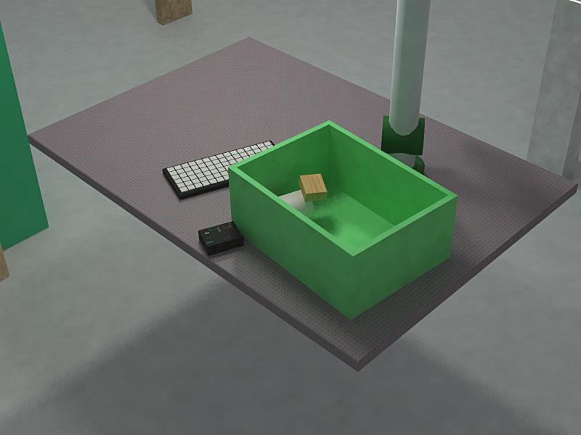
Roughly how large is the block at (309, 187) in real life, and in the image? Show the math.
Physical span ≈ 5.5 cm
Edge pixels: (300, 188), (324, 186)
Apparent span = √((324 − 300)² + (188 − 186)²) = 24 px
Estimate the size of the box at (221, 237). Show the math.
Physical span ≈ 9.0 cm
Edge pixels: (201, 243), (240, 233)
Apparent span = √((240 − 201)² + (243 − 233)²) = 40 px
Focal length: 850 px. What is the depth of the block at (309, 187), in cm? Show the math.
Distance = focal length × physical span / apparent span = 850 × 5.5 / 24 = 194.8 cm
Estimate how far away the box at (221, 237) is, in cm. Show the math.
Distance = focal length × physical span / apparent span = 850 × 9.0 / 40 = 191.2 cm
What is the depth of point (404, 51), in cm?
186.3
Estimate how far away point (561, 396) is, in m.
2.49
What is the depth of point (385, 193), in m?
1.95
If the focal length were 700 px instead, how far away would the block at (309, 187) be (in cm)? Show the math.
Distance = focal length × physical span / apparent span = 700 × 5.5 / 24 = 160.4 cm
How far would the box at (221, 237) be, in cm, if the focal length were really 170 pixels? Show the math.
Distance = focal length × physical span / apparent span = 170 × 9.0 / 40 = 38.2 cm
